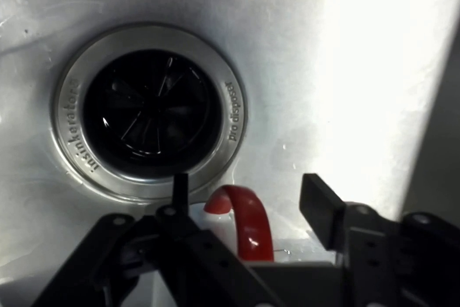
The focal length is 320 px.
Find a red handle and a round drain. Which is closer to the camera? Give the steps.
Red handle: at (231, 196), depth ≈ 16.2 cm
Round drain: at (149, 110), depth ≈ 21.6 cm
Comparison: 16.2 < 21.6
Answer: red handle
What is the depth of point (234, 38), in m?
0.178
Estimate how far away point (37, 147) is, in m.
0.197
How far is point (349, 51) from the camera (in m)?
0.187
